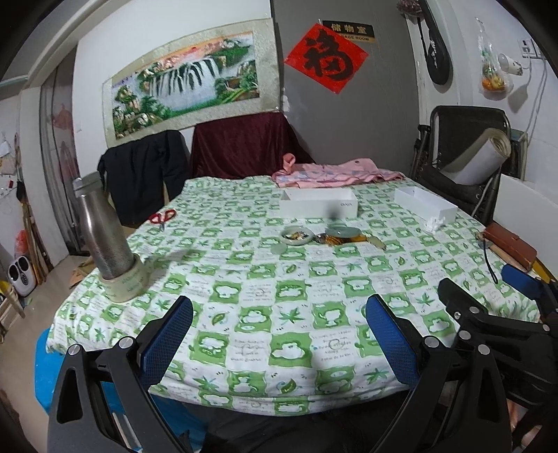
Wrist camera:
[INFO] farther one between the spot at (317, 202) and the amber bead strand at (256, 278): not visible
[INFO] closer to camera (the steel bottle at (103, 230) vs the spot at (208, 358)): spot at (208, 358)
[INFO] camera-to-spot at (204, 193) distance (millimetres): 762
